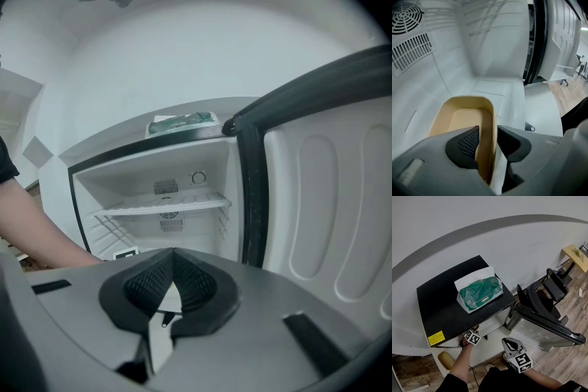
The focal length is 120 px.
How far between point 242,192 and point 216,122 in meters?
0.16

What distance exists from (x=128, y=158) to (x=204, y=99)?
1.416 ft

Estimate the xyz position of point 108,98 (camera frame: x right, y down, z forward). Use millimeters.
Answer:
(-443, -528, 386)

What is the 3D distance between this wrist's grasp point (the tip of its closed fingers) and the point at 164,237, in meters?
0.37

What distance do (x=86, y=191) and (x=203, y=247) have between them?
0.45 metres

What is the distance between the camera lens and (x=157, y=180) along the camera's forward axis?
0.40m

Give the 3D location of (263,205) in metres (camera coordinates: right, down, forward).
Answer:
(0.080, 0.011, 0.131)

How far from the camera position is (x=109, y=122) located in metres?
0.41

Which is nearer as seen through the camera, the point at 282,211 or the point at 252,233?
the point at 282,211

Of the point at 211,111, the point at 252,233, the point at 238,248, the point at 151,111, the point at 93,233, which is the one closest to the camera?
the point at 252,233

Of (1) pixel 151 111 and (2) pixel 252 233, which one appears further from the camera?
(1) pixel 151 111

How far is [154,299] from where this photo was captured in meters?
0.07

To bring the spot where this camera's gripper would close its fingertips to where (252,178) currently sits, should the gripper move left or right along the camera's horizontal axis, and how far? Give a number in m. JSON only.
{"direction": "right", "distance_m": 0.094}

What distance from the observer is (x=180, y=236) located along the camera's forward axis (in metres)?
0.44

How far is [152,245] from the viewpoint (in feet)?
1.46

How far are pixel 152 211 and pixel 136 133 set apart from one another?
22.63 inches

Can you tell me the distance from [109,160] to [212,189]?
0.32 meters

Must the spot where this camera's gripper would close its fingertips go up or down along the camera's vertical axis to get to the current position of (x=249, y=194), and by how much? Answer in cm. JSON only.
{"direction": "up", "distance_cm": 5.2}

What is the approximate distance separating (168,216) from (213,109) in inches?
21.03

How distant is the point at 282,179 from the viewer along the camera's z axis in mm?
105

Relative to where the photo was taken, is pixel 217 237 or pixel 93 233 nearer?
pixel 93 233

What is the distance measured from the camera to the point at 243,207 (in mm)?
194

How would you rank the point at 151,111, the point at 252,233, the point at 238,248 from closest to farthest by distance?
the point at 252,233
the point at 238,248
the point at 151,111

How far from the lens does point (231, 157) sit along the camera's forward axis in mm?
193

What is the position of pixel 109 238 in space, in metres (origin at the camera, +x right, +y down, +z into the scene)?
(-0.276, 0.143, 0.298)

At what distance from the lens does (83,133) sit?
0.42 meters

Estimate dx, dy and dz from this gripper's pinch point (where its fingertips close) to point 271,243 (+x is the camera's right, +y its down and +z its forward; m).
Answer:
(0.113, 0.004, 0.015)
